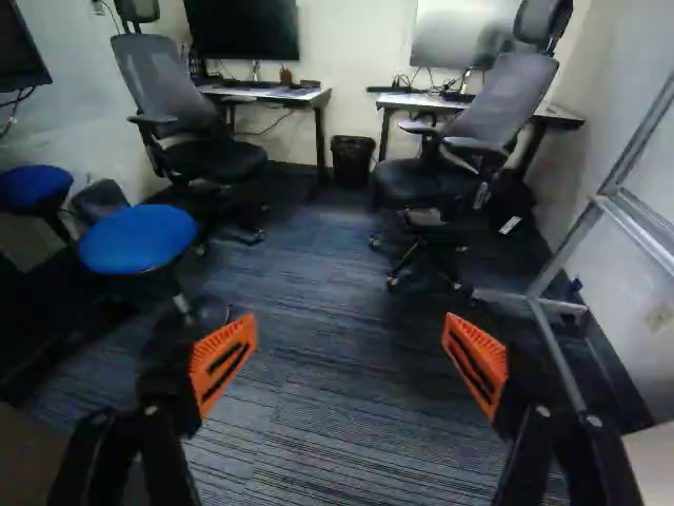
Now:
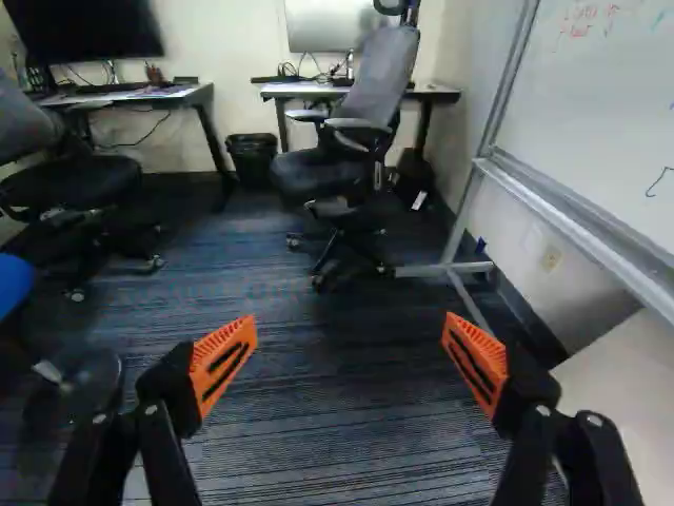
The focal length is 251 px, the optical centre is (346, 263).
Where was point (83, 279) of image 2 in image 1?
[206, 238]
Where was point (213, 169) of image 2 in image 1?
[314, 163]
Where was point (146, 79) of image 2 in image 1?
[279, 79]
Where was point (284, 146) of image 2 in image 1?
[382, 151]
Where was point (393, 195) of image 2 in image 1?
[482, 214]
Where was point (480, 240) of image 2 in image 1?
[576, 281]
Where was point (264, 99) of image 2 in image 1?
[377, 108]
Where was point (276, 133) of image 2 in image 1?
[377, 138]
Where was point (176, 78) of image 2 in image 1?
[302, 81]
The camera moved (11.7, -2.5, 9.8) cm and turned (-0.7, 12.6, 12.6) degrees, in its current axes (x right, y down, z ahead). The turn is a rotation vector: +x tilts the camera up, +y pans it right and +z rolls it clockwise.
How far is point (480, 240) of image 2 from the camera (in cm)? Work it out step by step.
Match in image 1: (576, 281)
Lens distortion: small
Without the rotation = (576, 281) rotated by (0.7, -12.6, -12.6) degrees = (489, 238)
Shift in x = 489 - 480 = 9 px, too small to triangulate
Estimated depth ≈ 146.3 cm
